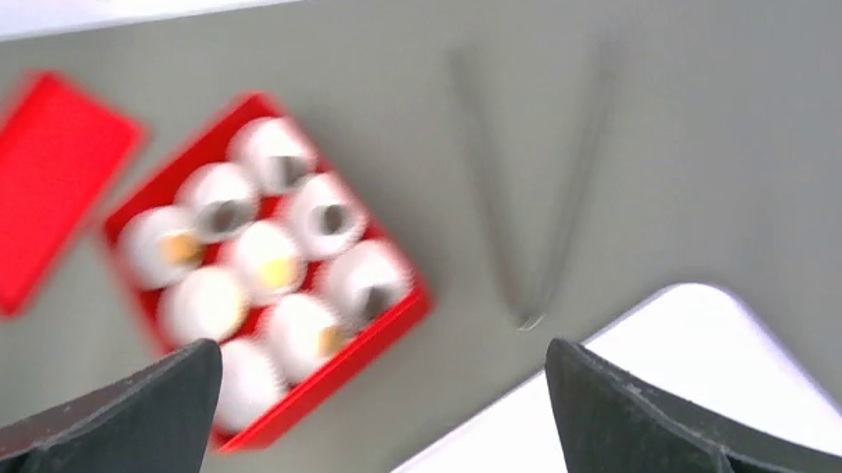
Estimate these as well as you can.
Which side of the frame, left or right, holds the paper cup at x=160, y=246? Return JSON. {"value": "left"}
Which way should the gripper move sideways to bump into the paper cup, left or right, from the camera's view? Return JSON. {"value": "left"}
